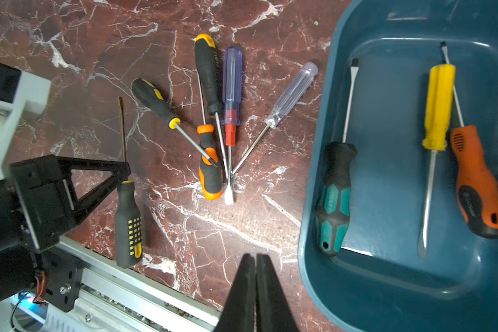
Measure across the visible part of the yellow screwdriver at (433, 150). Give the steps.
Real size: about 16.0 cm
Edge pixels: (422, 258), (443, 64)
Size in pixels = sqrt((443 - 422)^2 + (258 - 64)^2) = 195 px
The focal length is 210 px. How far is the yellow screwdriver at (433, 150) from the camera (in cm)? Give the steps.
Depth = focal length * real size / size in pixels = 210 * 16.0 / 195 = 17.2 cm
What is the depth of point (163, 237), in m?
0.279
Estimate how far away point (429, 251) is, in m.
0.194
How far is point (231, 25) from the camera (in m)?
0.258
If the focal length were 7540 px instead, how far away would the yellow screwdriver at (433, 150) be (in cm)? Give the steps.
Depth = focal length * real size / size in pixels = 7540 * 16.0 / 195 = 618.7 cm
